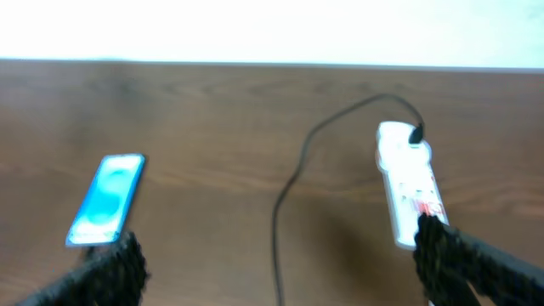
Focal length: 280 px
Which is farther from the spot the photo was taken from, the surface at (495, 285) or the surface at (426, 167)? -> The more distant is the surface at (426, 167).
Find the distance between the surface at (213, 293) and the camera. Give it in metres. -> The surface at (213, 293) sits about 0.34 meters away.
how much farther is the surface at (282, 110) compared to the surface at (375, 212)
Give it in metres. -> Depth difference is 0.15 meters.
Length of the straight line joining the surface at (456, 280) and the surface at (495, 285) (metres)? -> I'd say 0.02 meters.
